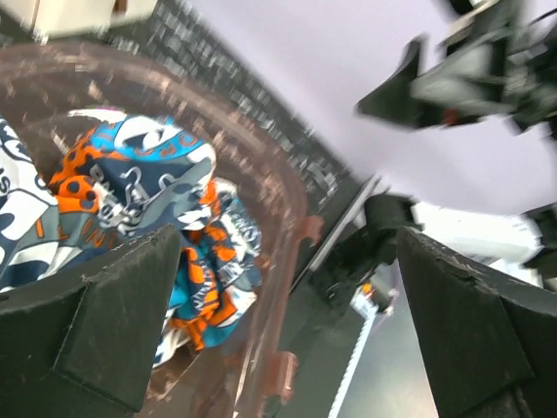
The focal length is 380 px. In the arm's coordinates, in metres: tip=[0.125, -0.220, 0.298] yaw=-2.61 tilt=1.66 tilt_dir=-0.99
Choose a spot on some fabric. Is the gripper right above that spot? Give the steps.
Fabric: at (136, 174)
Spot straight below the gripper: (95, 415)
Offset right in the image ≈ -0.052 m, ignoring height (the point only appears right of the landing spot because of the viewpoint)
Offset up in the image ≈ 0.187 m
Image right, in the arm's axes = (cos(yaw), sin(yaw)) = (cos(-2.61), sin(-2.61)) = (-0.862, -0.507)
Image up, in the arm's axes = (-sin(yaw), cos(yaw)) = (0.507, -0.862)
Move = offset right · image right + offset up · image up = -0.052 · (-0.862, -0.507) + 0.187 · (0.507, -0.862) = (0.140, -0.135) m
Goal = tip + move = (0.125, -0.220) + (0.140, -0.135) = (0.265, -0.355) m
Distance to move = √(0.140² + (-0.135)²) = 0.194 m
Lined up (within 0.02 m)? 0.194 ≥ 0.02, so no
